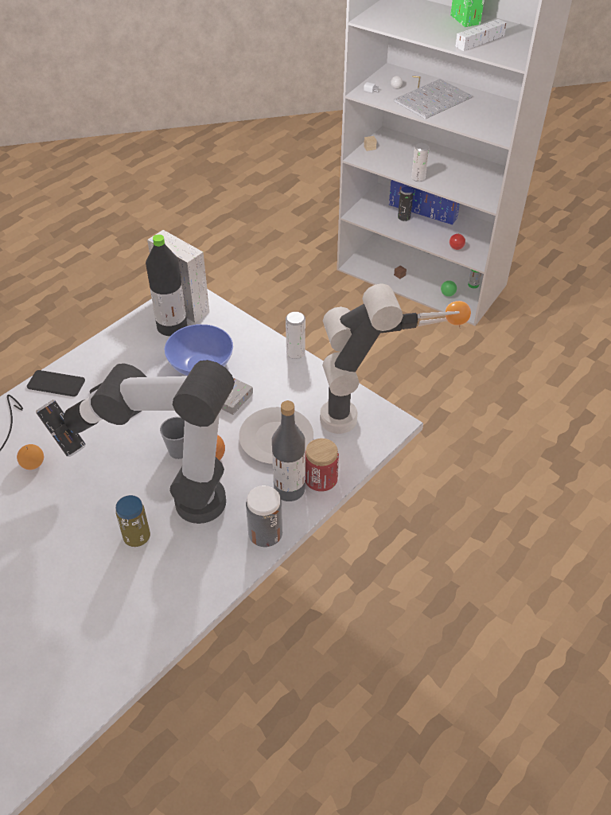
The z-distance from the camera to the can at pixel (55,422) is 6.4 feet.
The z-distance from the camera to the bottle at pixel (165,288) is 7.5 feet.
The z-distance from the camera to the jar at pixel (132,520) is 6.1 feet.
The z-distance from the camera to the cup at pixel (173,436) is 7.0 feet.
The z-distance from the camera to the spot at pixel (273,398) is 7.4 feet.
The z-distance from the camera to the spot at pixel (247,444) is 7.0 feet.
